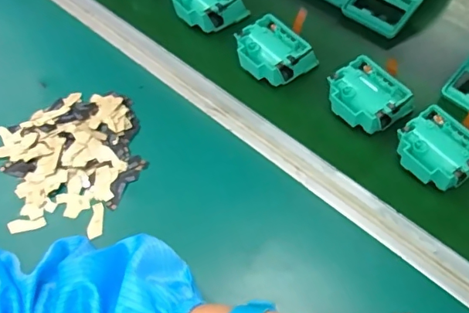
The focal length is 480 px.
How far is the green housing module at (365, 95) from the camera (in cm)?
51.8
